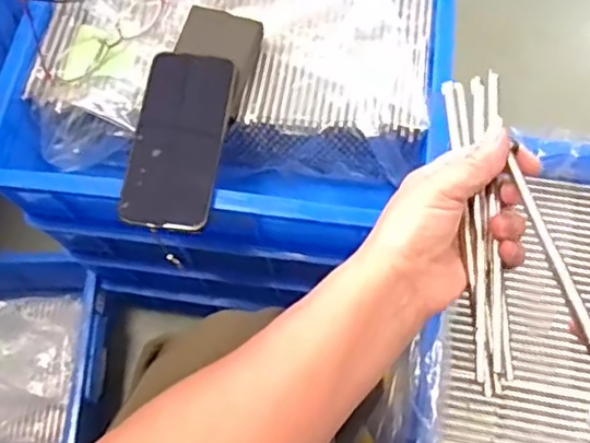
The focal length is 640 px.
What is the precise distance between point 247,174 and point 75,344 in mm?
329

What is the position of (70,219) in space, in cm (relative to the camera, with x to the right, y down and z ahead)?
(-22.9, -0.2, 66.1)

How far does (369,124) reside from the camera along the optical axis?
0.57 metres

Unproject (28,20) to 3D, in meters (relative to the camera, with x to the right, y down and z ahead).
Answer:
(-0.256, -0.194, 0.618)

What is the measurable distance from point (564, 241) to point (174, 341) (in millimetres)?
504

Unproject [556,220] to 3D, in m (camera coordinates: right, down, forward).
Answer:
(0.310, -0.001, 0.758)

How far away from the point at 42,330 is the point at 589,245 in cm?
68.0

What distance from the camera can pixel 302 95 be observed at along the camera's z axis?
0.60m

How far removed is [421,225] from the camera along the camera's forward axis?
0.38 m

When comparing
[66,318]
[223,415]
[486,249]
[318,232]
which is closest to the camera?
[223,415]

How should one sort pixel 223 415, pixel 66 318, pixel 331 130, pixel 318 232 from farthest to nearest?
pixel 66 318, pixel 318 232, pixel 331 130, pixel 223 415

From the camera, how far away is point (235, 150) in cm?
61.5

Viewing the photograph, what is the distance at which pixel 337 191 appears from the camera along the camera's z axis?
0.66 meters

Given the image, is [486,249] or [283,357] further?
[486,249]

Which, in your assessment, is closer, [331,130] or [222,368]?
[222,368]

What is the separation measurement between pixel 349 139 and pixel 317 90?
0.06m

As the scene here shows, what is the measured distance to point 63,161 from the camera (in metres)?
0.62

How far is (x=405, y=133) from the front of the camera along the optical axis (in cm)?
56.5

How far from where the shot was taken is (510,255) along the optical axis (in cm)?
40.6

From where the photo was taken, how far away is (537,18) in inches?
43.71

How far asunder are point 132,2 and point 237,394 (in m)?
0.42

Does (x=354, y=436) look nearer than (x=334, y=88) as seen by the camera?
No

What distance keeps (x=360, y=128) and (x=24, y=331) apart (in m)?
0.51
